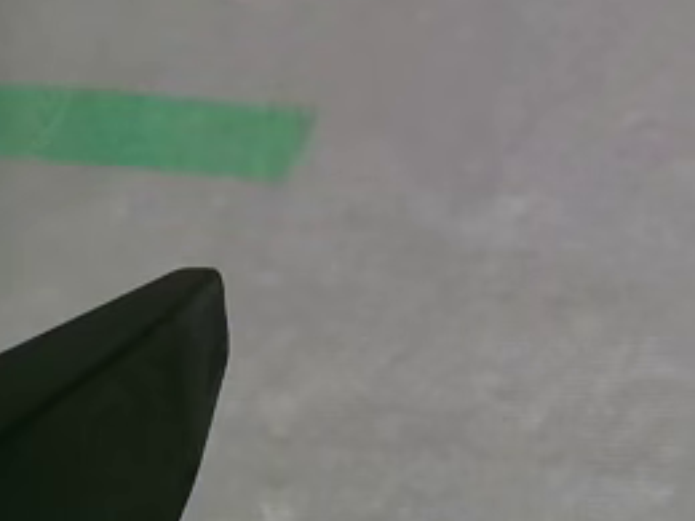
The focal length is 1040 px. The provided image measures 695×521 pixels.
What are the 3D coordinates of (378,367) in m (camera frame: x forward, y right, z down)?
(0.272, 0.009, 0.027)

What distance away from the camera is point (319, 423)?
27.6 cm

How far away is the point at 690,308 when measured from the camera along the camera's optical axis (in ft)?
0.849

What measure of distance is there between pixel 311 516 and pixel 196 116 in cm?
10.7

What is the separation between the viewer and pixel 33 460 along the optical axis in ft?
0.256

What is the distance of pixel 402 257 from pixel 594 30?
77mm

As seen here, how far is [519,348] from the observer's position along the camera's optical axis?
0.266 meters

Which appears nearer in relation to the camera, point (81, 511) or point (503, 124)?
point (81, 511)

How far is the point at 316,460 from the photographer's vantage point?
27.7cm

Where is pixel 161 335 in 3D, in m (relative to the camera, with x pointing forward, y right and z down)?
(0.094, -0.015, 0.006)

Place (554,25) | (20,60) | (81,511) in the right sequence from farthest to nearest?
(20,60), (554,25), (81,511)

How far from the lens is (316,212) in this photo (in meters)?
0.271

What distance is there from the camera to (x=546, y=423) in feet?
0.876

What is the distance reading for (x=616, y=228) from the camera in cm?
26.0

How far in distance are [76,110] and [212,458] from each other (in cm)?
9.6

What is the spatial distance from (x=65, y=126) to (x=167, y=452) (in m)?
0.197

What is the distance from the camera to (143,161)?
0.911ft

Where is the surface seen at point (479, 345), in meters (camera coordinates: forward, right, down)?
(0.268, 0.035, 0.022)

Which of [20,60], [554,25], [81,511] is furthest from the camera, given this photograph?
[20,60]

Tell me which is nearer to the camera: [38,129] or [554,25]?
[554,25]

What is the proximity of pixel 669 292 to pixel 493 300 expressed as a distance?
0.045m

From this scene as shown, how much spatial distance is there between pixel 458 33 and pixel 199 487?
134 millimetres

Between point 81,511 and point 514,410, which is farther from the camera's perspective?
point 514,410
